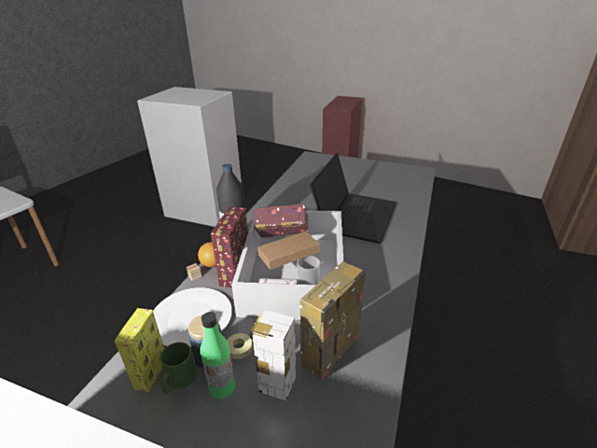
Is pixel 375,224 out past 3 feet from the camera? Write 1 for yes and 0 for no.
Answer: 1
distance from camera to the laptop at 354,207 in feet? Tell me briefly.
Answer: From the viewpoint of this photo, the laptop at 354,207 is 5.1 feet away.
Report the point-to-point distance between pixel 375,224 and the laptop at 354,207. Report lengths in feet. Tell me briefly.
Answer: distance from pixel 375,224 to the laptop at 354,207 is roughly 0.5 feet
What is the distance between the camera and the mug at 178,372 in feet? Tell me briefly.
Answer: The distance between the lens and the mug at 178,372 is 2.8 feet.
